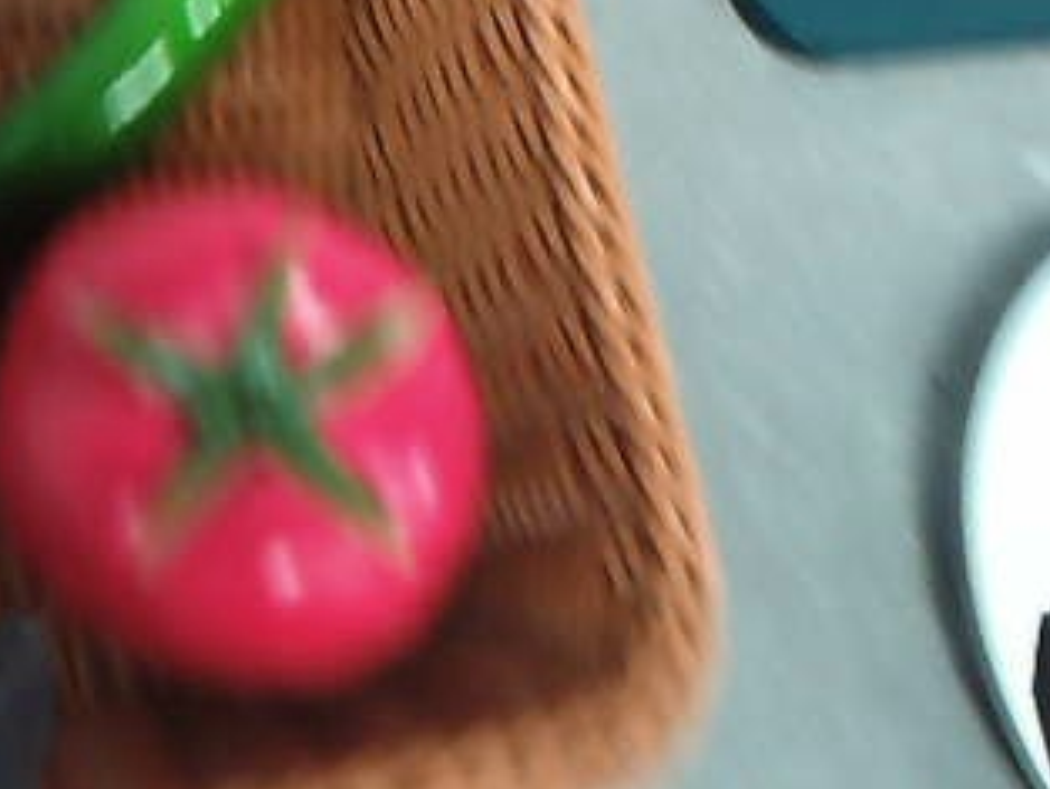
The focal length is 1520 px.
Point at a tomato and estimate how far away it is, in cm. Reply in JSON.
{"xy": [236, 418], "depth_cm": 22.8}
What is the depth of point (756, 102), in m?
0.373
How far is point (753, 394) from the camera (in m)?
0.346
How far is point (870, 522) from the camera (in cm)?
34.4
